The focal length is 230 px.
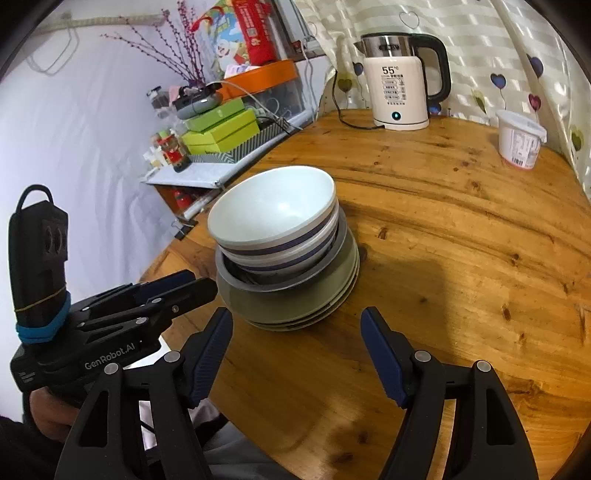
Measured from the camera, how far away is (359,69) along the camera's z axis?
0.480m

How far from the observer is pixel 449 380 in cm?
6.0

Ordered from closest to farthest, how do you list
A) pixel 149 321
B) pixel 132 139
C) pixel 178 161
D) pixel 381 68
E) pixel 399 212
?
pixel 149 321 → pixel 399 212 → pixel 381 68 → pixel 178 161 → pixel 132 139

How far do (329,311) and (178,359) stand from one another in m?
0.145

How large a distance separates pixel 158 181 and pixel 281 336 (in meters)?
0.844

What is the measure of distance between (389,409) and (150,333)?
0.578 feet

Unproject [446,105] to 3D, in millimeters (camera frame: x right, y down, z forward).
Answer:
(411, -395, 420)

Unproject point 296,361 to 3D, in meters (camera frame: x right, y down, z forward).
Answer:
(0.001, 0.100, 0.189)

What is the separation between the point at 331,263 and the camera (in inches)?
7.38

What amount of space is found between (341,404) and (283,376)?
0.058 m

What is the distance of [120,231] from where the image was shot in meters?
0.897

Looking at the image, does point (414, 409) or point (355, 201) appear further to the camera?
point (355, 201)

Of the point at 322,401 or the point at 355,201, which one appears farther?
the point at 355,201

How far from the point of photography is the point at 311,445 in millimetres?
132

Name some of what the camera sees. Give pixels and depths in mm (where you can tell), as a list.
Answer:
- white tub [519,142]
- white electric kettle [399,92]: 360 mm

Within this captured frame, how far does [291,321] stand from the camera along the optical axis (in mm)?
188

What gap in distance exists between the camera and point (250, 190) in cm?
22.2

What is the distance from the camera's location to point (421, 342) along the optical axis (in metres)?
0.163
